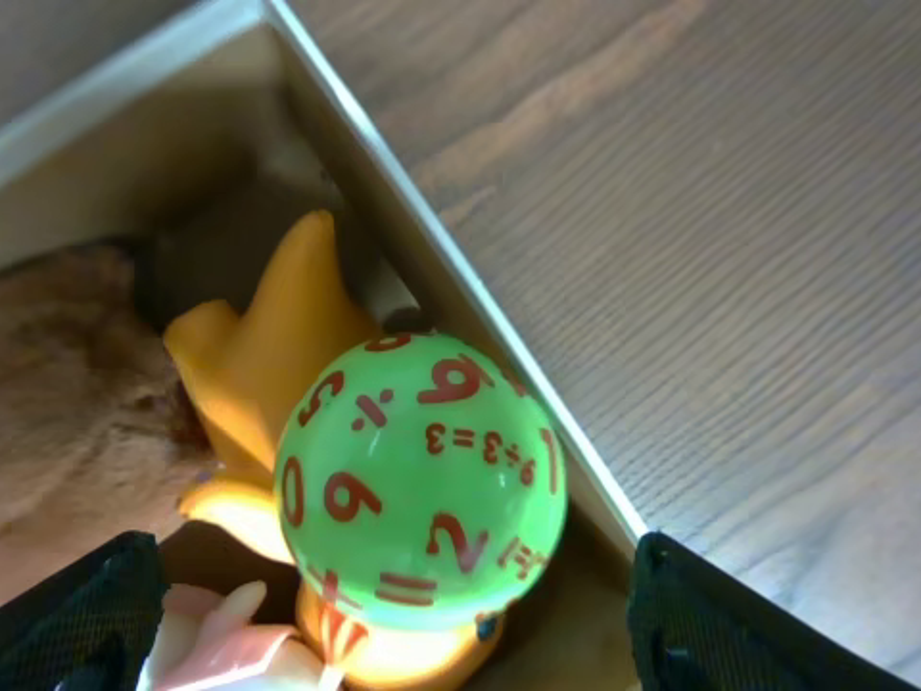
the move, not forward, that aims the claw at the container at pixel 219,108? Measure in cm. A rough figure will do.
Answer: 4 cm to the left, 6 cm up.
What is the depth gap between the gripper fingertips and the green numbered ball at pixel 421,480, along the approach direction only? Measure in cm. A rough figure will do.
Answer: 2 cm.
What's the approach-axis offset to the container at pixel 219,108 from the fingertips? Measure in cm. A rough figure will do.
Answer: 11 cm.
